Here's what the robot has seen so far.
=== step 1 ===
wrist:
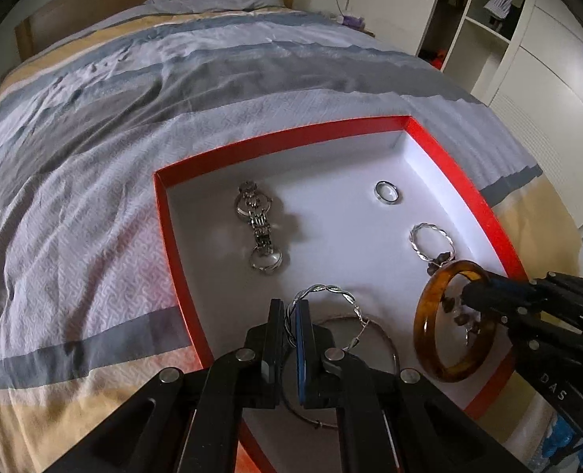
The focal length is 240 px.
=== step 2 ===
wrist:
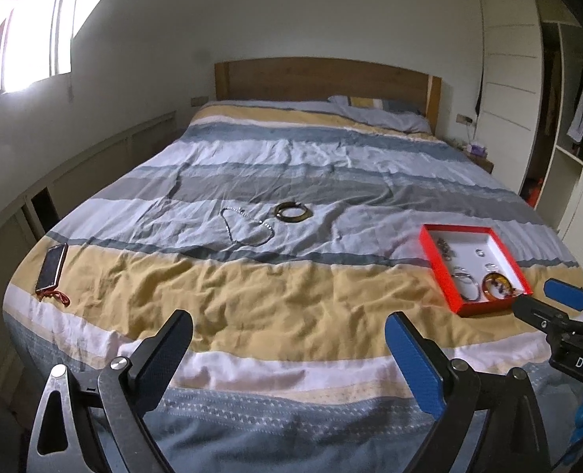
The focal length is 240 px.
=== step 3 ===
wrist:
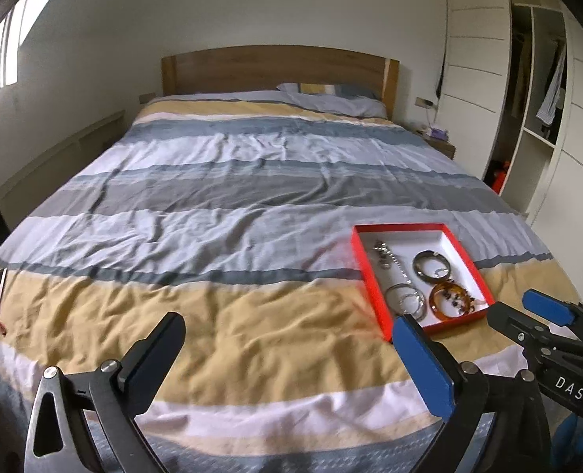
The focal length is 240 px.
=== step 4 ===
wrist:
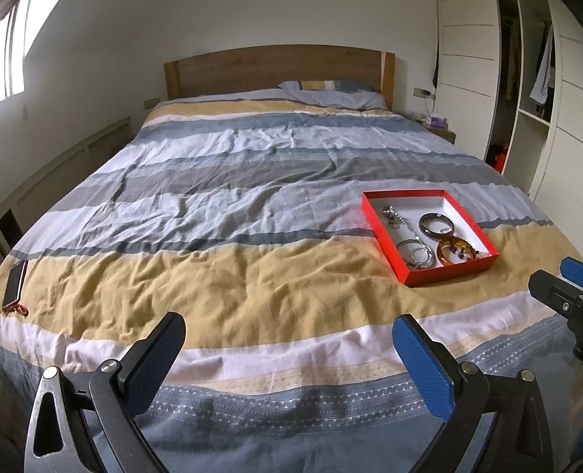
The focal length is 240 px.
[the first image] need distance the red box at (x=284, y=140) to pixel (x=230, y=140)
65 mm
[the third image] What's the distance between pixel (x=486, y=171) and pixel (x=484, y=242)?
1357 mm
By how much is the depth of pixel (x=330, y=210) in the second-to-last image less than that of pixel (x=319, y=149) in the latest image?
237 mm
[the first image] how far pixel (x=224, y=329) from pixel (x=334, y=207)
105 mm
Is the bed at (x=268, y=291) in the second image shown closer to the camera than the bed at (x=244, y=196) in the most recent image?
yep
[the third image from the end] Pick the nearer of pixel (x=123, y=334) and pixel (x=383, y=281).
pixel (x=123, y=334)
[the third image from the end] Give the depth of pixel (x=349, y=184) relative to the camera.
658 mm
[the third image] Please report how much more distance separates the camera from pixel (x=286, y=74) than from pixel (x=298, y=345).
1267 mm
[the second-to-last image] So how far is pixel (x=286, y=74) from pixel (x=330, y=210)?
1546 mm
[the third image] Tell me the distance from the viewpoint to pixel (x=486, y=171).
1282 mm
